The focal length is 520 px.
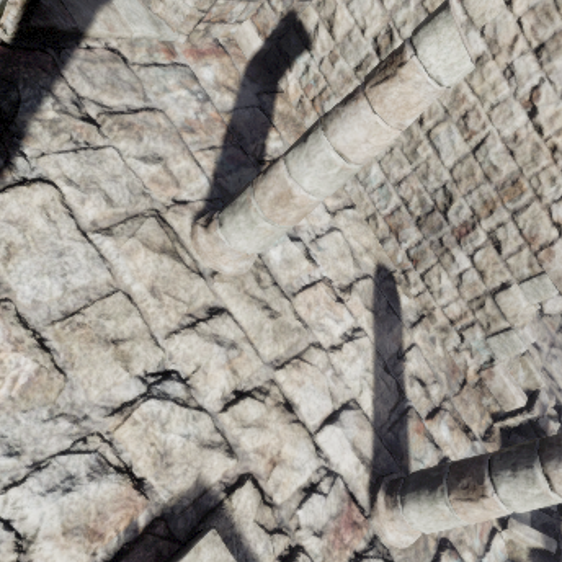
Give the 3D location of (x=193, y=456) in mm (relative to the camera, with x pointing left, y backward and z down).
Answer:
(695, -4650, 1483)

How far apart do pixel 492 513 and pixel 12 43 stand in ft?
20.9

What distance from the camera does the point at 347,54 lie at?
703 cm

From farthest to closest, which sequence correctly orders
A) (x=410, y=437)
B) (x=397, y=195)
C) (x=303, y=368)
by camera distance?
(x=397, y=195) > (x=410, y=437) > (x=303, y=368)

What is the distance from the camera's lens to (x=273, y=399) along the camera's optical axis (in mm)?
5394

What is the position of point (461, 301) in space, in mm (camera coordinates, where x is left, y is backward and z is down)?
(-2649, -7286, 297)

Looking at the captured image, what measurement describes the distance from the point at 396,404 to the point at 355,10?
16.9ft

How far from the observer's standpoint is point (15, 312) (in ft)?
14.5

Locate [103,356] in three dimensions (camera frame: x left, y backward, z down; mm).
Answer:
(1401, -4629, 619)

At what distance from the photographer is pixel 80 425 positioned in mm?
4296

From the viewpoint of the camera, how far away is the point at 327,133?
4.32 metres

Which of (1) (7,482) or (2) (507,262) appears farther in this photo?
(2) (507,262)

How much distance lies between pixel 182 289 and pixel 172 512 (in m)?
1.99

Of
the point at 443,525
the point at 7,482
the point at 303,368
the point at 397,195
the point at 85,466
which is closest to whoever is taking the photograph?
the point at 7,482

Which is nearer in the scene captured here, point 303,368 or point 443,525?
point 443,525

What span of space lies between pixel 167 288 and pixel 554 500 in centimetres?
399

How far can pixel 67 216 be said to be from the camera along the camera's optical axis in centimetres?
503

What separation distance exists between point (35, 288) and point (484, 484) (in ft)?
13.7

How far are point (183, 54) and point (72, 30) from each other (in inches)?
55.3

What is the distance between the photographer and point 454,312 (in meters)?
7.42

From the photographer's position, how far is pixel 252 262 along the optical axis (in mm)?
5859

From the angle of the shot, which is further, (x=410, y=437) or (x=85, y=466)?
(x=410, y=437)

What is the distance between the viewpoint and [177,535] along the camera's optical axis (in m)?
4.30
